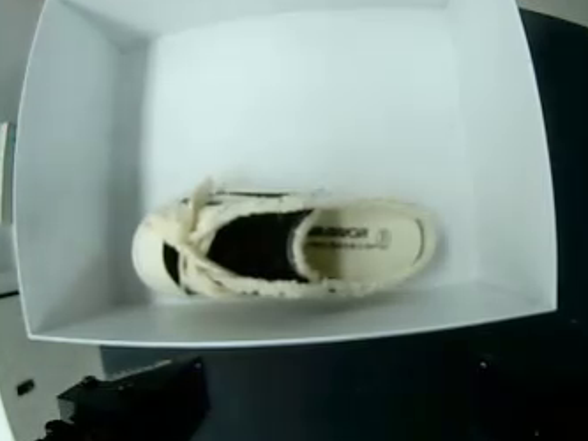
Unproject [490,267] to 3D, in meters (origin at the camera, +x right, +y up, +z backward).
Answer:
(0.171, -0.041, -0.293)

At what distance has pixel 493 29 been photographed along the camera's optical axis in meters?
0.229

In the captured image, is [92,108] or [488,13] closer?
[488,13]

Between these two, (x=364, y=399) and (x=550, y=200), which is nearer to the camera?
(x=550, y=200)

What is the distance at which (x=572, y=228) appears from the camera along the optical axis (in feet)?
1.031

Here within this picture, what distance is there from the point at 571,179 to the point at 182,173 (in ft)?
1.330

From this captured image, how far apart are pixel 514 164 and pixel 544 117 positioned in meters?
0.156

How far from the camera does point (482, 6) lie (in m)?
0.240

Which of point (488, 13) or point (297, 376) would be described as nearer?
point (488, 13)

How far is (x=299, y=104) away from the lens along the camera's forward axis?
34.7 centimetres

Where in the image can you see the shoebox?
[294,318]

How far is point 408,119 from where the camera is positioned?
0.335 metres

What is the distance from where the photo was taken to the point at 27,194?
240 millimetres

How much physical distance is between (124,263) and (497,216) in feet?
1.176

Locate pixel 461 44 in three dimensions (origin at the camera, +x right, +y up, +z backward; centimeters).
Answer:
(15.6, 17.2, -30.5)

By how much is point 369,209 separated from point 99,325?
24.5 centimetres

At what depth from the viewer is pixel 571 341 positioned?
1.015 feet

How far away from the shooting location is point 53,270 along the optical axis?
26.6 centimetres
